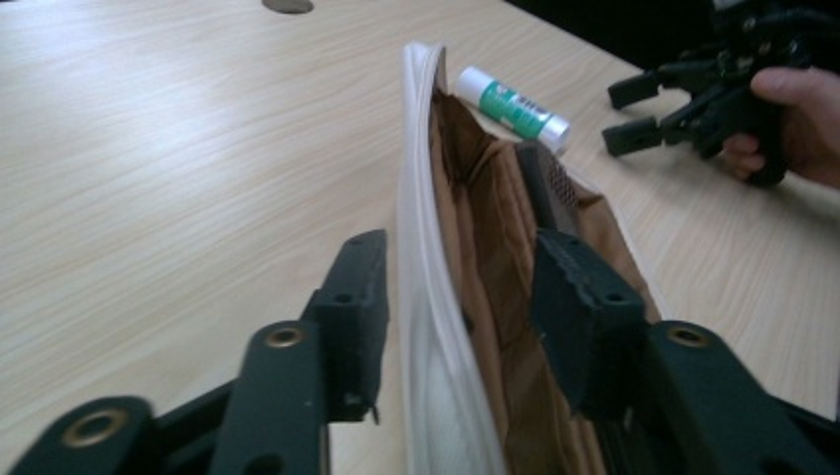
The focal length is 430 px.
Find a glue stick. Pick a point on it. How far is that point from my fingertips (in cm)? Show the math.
Where the fingertips would meet: pixel (456, 266), depth ≈ 11.4 cm
Glue stick: pixel (514, 109), depth ≈ 33.0 cm
Forward = object depth − fingertip depth = 33.0 − 11.4 = 21.6 cm
Right of the fingertips ≈ 6.2 cm
Down from the fingertips ≈ -10.6 cm
Distance = √(forward² + right² + down²) = √(21.6² + 6.2² + (-10.6)²) = 24.8 cm
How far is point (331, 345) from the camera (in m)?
0.08
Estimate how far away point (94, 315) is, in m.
0.19
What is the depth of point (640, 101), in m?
0.42
